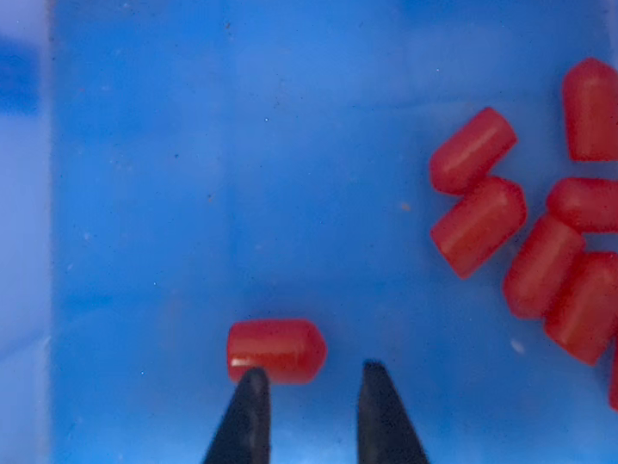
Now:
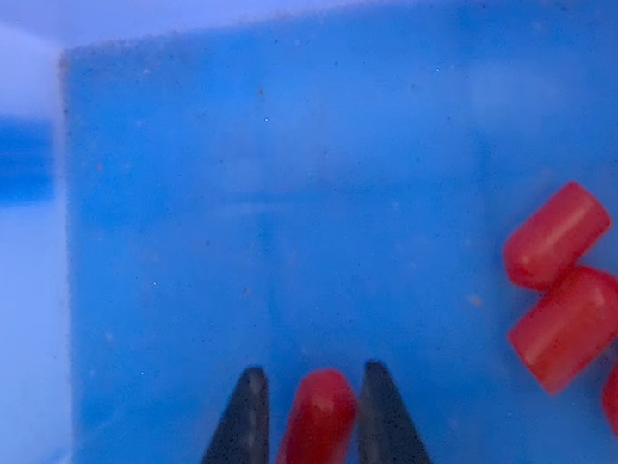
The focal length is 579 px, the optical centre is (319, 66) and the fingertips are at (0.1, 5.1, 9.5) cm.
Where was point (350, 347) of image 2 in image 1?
[297, 248]
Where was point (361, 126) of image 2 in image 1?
[312, 60]
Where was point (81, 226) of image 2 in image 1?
[61, 139]
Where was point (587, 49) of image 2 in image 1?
out of view
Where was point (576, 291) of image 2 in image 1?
[485, 195]
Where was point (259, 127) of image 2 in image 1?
[223, 58]
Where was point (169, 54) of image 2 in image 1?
out of view
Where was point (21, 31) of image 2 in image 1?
out of view
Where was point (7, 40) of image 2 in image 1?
out of view
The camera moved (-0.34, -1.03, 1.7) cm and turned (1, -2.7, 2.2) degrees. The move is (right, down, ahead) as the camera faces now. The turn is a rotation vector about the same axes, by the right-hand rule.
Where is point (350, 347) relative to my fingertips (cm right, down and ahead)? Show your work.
Same point in image 1: (297, 248)
Lens distortion: small
With the camera's turn undone = (297, 248) rotated by (-1, 2.7, -2.2) degrees = (331, 259)
Parallax in y = 259 - 347 = -88 px
Pixels from centre = 259 - 66 = 193 px
Depth = (focal length × move down - pixels from centre × move ahead) / parallax = (579 × (-1.03) - 193 × 1.7) / (-88) = (-596.37 - 328.1) / (-88) = -924.47 / (-88) = 10.5 cm
Right of the camera ≈ 0.6 cm
Down from the camera ≈ 4.8 cm
Offset = (right, down, depth) - fingertips = (0.6, 4.8, 10.5) - (0.1, 5.1, 9.5) = (0.5, -0.3, 1.0) cm
Between the fingers? maybe
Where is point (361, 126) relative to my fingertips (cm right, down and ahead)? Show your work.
Same point in image 1: (312, 60)
Lens distortion: small
With the camera's turn undone = (312, 60) rotated by (-1, 2.7, -2.2) degrees = (339, 70)
Parallax in y = 70 - 126 = -56 px
Pixels from centre = 70 - 66 = 4 px
Depth = (focal length × move down - pixels from centre × move ahead) / parallax = (579 × (-1.03) - 4 × 1.7) / (-56) = (-596.37 - 6.8) / (-56) = -603.17 / (-56) = 10.8 cm
Right of the camera = (x - centre x) × depth / focal length = (361 - 319) × 10.8 / 579 = 0.8 cm
Down from the camera = (y - centre y) × depth / focal length = (126 - 66) × 10.8 / 579 = 1.1 cm
Offset = (right, down, depth) - fingertips = (0.8, 1.1, 10.8) - (0.1, 5.1, 9.5) = (0.7, -4.0, 1.3) cm
Between the fingers? no
